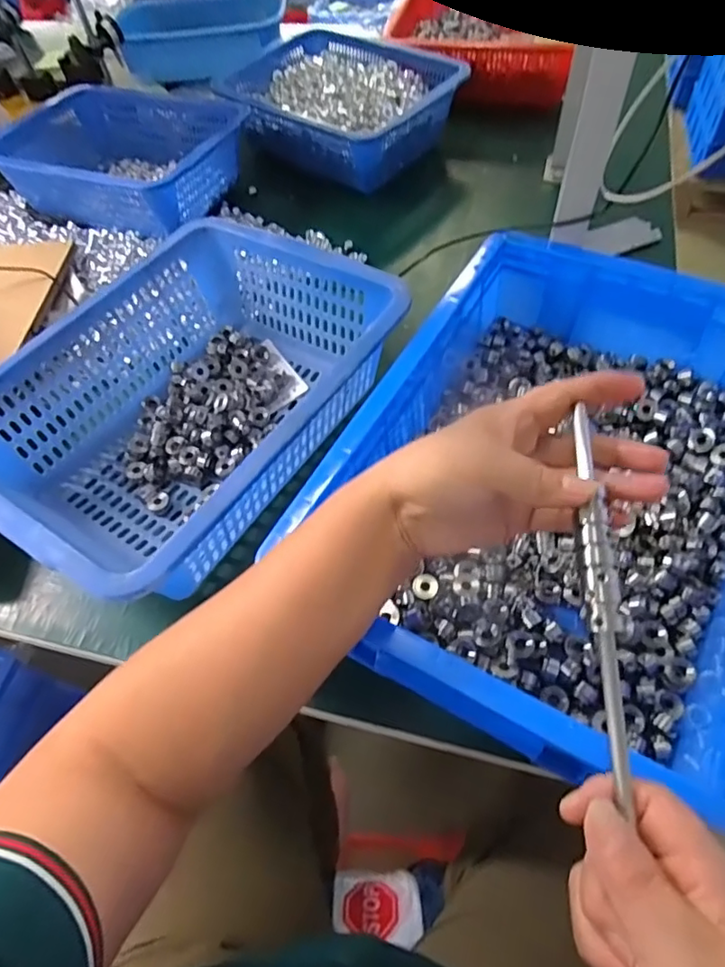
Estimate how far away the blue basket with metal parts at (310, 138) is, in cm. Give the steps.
Edges: (225, 78), (426, 153)
Real size ~ 31.4 cm
Size in the image = sqrt((426 - 225)**2 + (153 - 78)**2) = 215 px
Focal length ~ 570 px
Depth = focal length * real size / size in the image = 570 * 31.4 / 215 = 83.2 cm
